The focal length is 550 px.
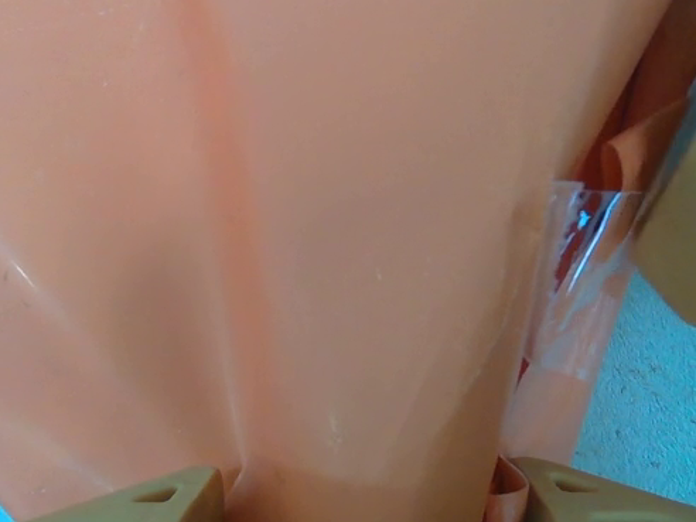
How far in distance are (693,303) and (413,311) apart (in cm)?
4.0

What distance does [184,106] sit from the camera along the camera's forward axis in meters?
0.107

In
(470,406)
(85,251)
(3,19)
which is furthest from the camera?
(3,19)

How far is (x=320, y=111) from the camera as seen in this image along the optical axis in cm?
8.6

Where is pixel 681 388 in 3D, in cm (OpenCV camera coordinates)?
(7.4, 2.8, 11.9)

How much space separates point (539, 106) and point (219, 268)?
2.26 inches

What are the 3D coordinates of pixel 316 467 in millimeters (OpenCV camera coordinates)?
(-5, 29, 78)

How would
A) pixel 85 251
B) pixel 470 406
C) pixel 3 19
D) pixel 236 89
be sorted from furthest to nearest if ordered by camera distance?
pixel 3 19
pixel 85 251
pixel 236 89
pixel 470 406

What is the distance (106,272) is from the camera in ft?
0.373

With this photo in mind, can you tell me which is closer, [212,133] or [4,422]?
[212,133]

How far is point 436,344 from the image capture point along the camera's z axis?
0.237 ft

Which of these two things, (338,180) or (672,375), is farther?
(672,375)

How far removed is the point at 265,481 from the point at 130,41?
0.094m

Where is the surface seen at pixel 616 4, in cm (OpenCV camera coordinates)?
(3.1, -3.0, 6.4)

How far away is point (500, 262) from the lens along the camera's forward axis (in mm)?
70

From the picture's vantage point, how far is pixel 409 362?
0.073 meters

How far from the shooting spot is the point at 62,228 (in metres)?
0.123

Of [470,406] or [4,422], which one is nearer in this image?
[470,406]

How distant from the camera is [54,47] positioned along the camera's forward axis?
5.24 inches

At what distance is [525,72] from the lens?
70mm

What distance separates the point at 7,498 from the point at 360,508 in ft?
0.307
